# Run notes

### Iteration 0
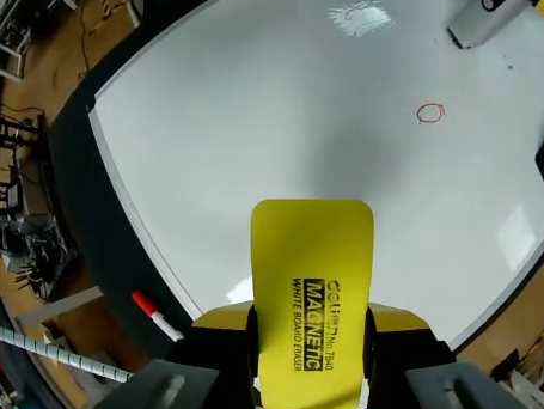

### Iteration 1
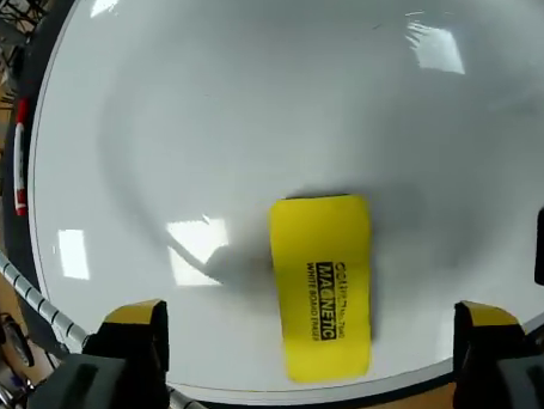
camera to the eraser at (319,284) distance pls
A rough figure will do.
12 centimetres
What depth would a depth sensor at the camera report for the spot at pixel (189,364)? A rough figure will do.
16 centimetres
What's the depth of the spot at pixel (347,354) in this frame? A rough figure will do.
12 centimetres
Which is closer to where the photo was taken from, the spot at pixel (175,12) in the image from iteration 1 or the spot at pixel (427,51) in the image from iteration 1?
The spot at pixel (427,51) in the image from iteration 1
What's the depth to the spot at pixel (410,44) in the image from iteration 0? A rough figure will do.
23 centimetres
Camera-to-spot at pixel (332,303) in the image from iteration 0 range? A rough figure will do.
9 centimetres
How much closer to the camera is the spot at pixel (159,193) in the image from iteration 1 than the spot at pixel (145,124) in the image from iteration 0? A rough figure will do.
12 centimetres
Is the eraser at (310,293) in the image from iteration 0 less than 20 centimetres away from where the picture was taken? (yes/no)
Yes
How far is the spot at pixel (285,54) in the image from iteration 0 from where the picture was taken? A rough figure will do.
25 centimetres
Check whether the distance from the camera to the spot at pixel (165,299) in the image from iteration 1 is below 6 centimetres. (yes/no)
No
